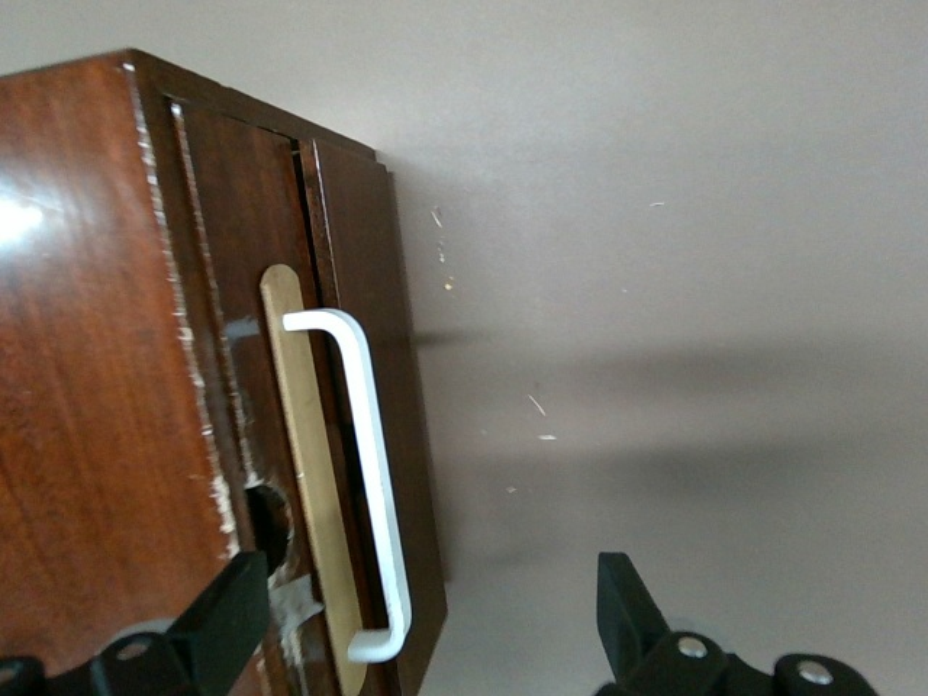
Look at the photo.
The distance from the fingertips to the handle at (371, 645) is 114 mm.
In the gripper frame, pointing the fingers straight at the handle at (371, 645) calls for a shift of 33 mm left and 76 mm down.
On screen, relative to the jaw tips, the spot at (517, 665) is lower.
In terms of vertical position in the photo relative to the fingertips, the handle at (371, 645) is further down.
